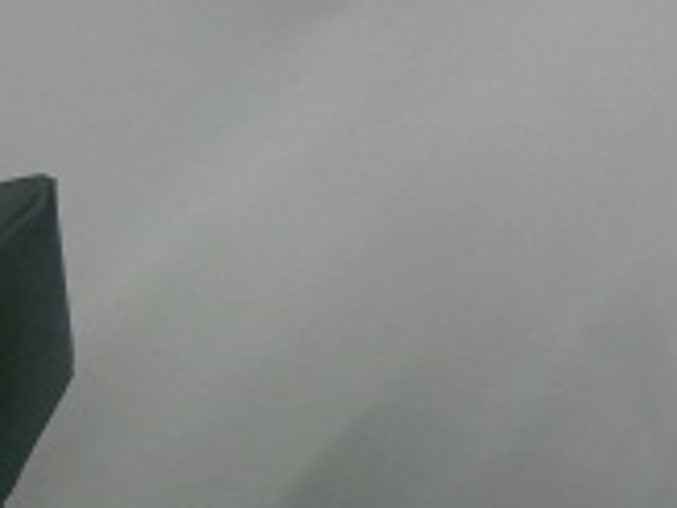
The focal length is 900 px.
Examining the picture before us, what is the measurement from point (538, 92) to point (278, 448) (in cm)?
8.3

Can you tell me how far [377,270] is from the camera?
5.87 inches

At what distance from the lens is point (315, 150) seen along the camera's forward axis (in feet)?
0.54

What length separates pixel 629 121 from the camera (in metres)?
0.16

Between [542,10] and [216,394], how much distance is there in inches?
4.03

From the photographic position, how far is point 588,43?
0.17m

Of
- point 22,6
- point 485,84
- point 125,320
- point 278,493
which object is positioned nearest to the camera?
point 278,493

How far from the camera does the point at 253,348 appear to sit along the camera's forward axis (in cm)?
14.3

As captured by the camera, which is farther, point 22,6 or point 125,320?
point 22,6

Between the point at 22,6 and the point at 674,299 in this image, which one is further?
the point at 22,6

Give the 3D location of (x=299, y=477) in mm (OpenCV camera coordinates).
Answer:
(-6, 32, 130)

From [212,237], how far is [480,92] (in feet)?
0.19

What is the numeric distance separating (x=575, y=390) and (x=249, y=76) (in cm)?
9.0

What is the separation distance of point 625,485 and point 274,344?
5.6 centimetres

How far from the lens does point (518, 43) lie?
0.18 meters

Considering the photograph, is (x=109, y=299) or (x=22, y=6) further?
(x=22, y=6)

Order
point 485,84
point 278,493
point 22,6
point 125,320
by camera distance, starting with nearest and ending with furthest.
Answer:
point 278,493 < point 125,320 < point 485,84 < point 22,6

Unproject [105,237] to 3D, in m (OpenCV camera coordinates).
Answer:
(-0.041, -0.003, 0.160)

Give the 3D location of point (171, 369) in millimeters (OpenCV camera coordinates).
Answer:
(-27, 18, 143)

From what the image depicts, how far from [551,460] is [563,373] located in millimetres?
14

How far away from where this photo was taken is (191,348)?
144 millimetres

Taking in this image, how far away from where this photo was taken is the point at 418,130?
0.546 ft

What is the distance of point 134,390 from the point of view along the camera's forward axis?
0.14 meters
